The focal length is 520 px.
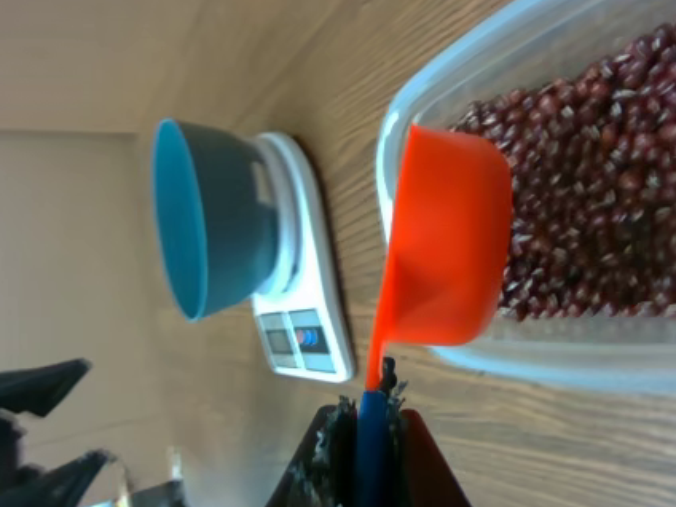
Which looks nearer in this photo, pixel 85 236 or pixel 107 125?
pixel 107 125

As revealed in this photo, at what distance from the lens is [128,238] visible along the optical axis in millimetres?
1176

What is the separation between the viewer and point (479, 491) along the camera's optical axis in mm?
303

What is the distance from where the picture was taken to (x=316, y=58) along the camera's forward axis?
412 millimetres

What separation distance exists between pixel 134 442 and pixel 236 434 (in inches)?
20.56

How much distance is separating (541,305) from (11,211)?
1113mm

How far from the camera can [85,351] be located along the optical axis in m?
1.116

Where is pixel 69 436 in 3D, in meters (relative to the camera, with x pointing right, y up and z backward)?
(-0.538, -0.368, -1.096)

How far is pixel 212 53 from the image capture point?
2.100ft

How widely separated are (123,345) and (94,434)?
186 millimetres

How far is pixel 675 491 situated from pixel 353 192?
26.8 centimetres

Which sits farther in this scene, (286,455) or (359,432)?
(286,455)

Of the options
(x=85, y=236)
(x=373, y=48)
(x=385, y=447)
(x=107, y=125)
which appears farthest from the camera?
(x=85, y=236)

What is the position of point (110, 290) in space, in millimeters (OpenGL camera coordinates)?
(-482, -80, -1154)

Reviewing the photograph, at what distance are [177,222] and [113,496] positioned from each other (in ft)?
2.842

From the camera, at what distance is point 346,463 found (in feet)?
0.242

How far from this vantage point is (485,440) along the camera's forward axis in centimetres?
29.4

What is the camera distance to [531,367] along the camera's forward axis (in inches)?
6.39

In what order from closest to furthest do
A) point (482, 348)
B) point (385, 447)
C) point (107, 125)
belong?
1. point (385, 447)
2. point (482, 348)
3. point (107, 125)

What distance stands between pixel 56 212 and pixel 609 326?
113.9 cm

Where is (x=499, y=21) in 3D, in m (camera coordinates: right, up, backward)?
(0.051, 0.074, -0.158)

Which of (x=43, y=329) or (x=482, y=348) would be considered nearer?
(x=482, y=348)

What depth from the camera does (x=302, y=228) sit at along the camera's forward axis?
0.416m
